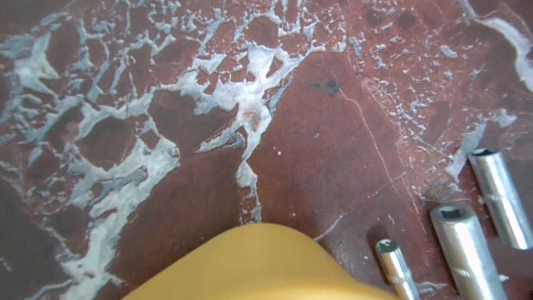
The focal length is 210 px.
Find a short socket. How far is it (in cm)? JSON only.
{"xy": [396, 268], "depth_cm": 9.9}
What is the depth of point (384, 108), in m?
0.111
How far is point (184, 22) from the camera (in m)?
0.103
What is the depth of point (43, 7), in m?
0.098
